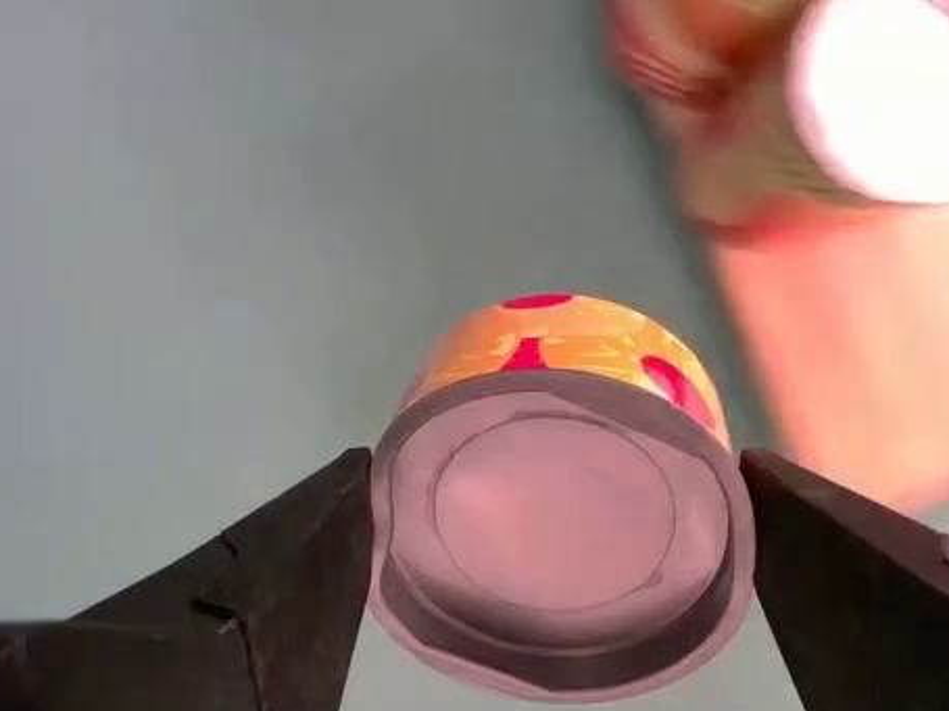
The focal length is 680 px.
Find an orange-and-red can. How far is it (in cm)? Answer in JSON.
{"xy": [564, 501], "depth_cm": 10.6}
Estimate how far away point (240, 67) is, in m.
0.309
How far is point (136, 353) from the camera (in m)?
0.303
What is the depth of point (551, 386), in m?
0.095
